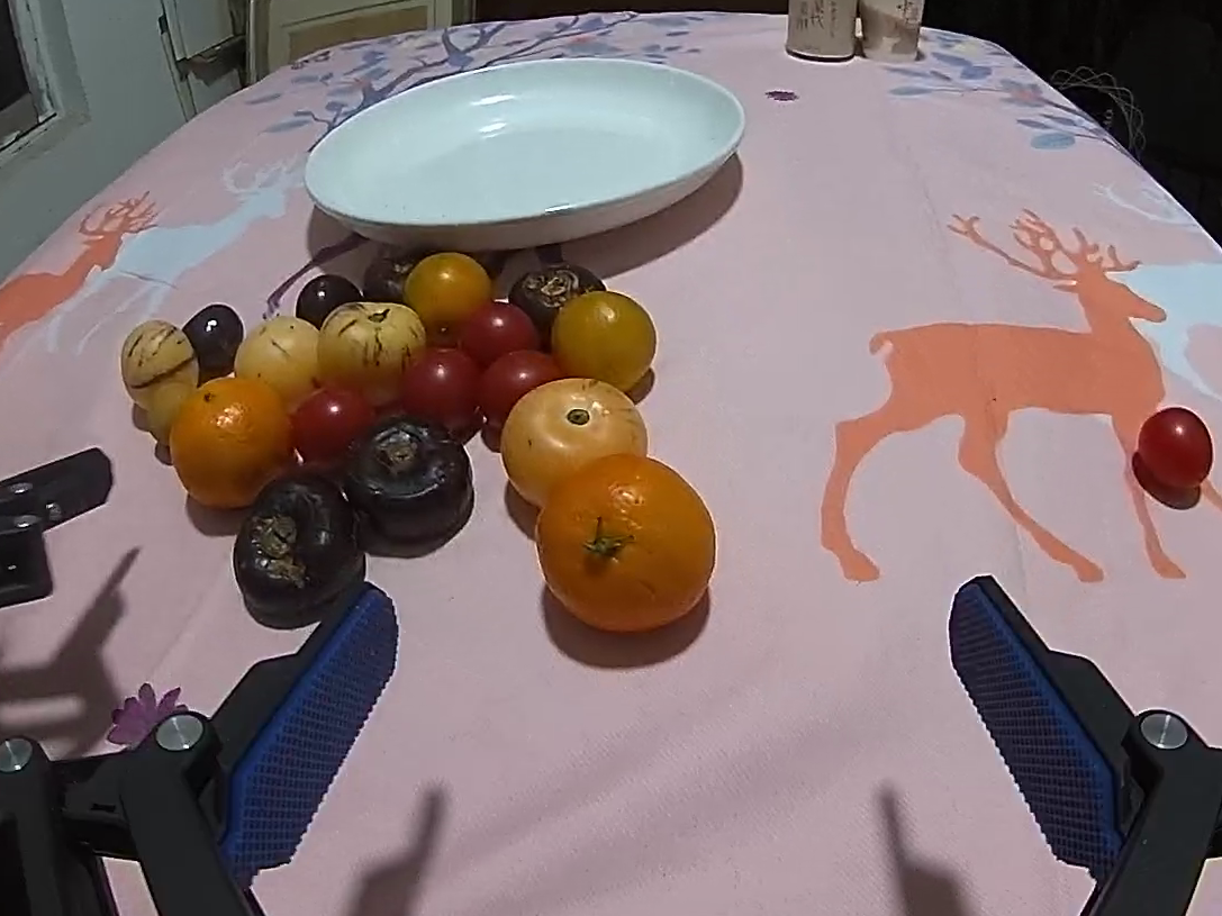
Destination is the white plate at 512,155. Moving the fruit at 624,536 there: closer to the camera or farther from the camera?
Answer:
farther
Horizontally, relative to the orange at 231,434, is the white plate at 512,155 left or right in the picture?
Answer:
right
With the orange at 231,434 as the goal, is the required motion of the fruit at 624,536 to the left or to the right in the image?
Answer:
left
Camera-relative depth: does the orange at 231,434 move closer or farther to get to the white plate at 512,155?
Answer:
farther
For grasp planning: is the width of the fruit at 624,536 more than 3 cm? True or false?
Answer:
true
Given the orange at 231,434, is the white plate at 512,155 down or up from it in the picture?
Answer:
up
